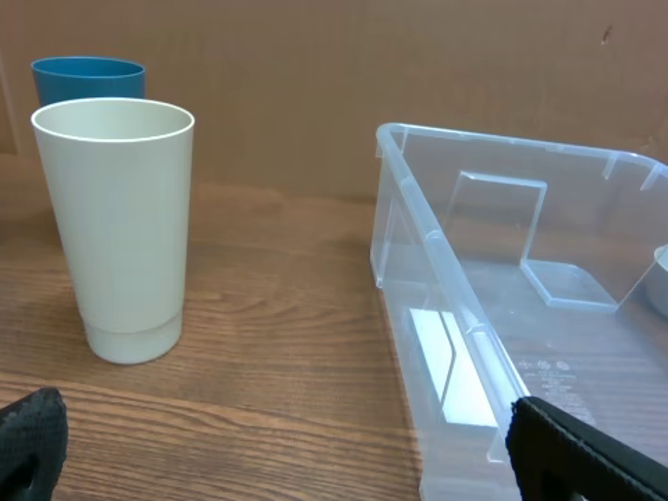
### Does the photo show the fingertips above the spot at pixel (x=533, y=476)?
yes

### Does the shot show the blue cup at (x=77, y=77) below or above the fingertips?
above

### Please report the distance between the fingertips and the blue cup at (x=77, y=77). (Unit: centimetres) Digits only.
34.0

